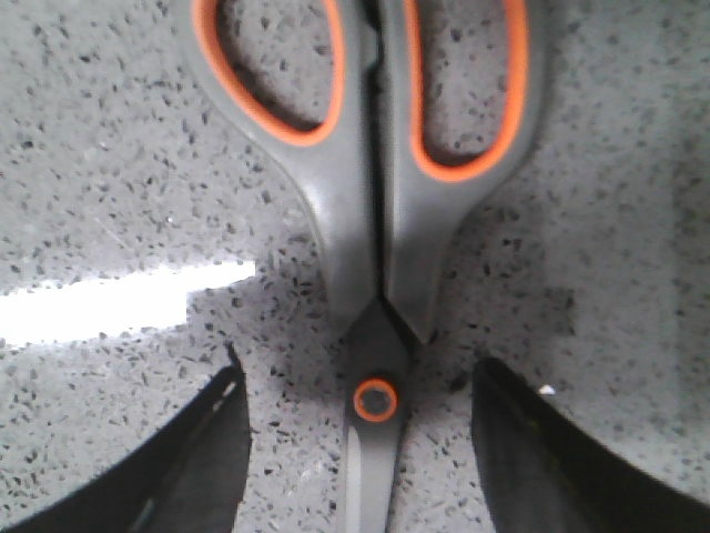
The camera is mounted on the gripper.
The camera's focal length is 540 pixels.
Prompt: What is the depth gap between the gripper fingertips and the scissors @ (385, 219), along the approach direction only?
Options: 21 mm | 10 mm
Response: 21 mm

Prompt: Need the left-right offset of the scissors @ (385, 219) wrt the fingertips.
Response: Right by 6 mm.

